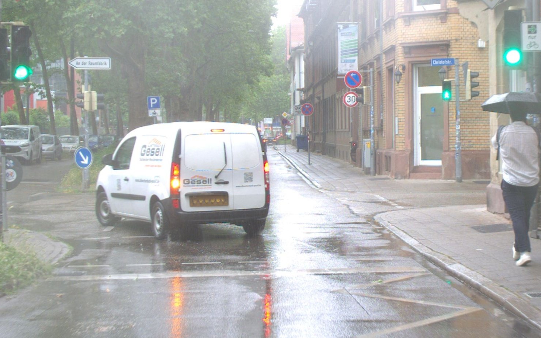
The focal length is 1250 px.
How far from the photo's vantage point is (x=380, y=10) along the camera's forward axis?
46.1 m

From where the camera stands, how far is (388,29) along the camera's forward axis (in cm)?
4228

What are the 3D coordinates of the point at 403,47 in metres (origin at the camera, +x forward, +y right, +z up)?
(37.97, 4.04, 3.66)

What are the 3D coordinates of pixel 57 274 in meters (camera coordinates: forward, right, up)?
(14.69, -2.49, -1.22)

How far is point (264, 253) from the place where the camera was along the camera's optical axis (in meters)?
19.2

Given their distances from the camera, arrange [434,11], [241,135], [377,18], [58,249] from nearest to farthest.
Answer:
[58,249]
[241,135]
[434,11]
[377,18]

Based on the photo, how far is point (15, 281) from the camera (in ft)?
43.2

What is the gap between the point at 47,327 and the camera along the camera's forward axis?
1050 cm

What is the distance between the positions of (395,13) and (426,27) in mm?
4507

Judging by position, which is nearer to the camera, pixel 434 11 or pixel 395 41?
pixel 434 11

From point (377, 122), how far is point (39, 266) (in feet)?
116

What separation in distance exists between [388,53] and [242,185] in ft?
76.7

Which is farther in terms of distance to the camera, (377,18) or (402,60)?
(377,18)

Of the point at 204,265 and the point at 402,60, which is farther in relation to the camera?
the point at 402,60

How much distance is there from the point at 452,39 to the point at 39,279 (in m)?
23.7

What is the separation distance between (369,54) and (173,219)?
105ft

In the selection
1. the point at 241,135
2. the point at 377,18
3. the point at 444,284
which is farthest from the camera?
the point at 377,18

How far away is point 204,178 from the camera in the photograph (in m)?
18.8

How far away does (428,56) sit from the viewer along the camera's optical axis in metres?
36.4

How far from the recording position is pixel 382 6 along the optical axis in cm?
4606

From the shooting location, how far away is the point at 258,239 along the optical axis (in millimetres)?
18951

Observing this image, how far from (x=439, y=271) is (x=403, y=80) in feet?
85.2

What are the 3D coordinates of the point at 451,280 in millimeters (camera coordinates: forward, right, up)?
(13407, 1940, -1194)
